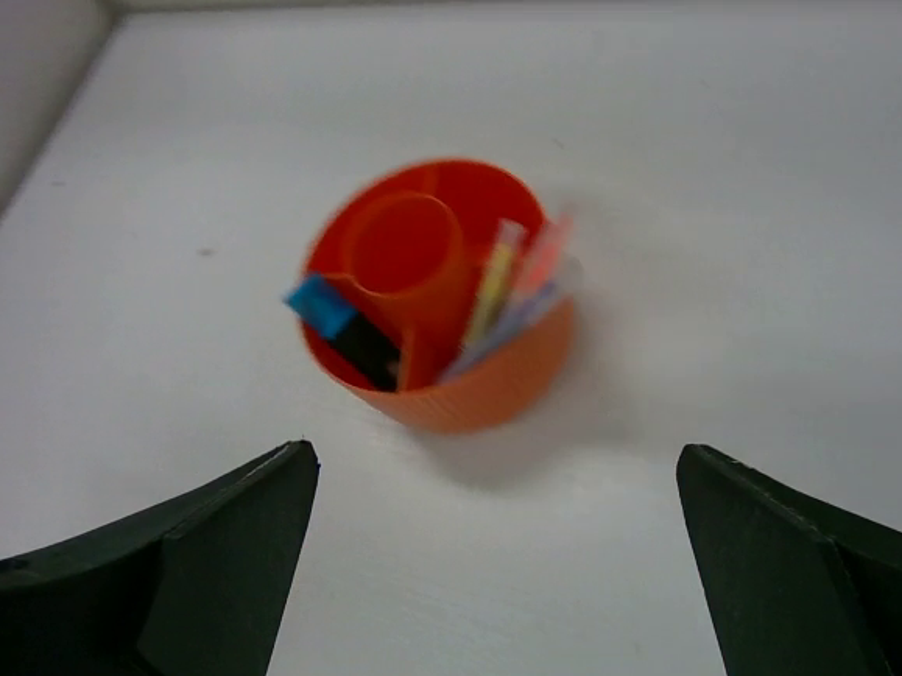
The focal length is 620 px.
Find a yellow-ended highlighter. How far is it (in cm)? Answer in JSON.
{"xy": [489, 299], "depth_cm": 31.7}
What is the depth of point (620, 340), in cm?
38.1
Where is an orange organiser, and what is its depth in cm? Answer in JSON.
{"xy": [402, 249], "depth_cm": 35.1}
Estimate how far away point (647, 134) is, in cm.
43.4
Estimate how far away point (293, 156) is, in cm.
52.4
